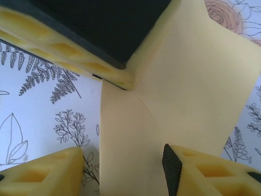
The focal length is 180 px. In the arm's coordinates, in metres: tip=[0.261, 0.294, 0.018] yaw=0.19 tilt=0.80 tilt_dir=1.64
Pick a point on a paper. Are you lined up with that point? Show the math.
Paper: pixel (180, 91)
Spot straight below the gripper: (123, 154)
Offset right in the image ≈ 0.036 m
Offset up in the image ≈ 0.036 m
Image right, in the arm's axes = (cos(yaw), sin(yaw)) = (cos(0.19), sin(0.19)) = (0.982, 0.189)
Image up, in the arm's axes = (-sin(yaw), cos(yaw)) = (-0.189, 0.982)
Move = offset right × image right + offset up × image up = 0.036 × (0.982, 0.189) + 0.036 × (-0.189, 0.982) = (0.029, 0.042) m
New position = tip + move = (0.261, 0.294) + (0.029, 0.042) = (0.290, 0.336) m
Distance to move = √(0.029² + 0.042²) = 0.051 m
Lined up (within 0.02 m)? 0.051 ≥ 0.02, so no
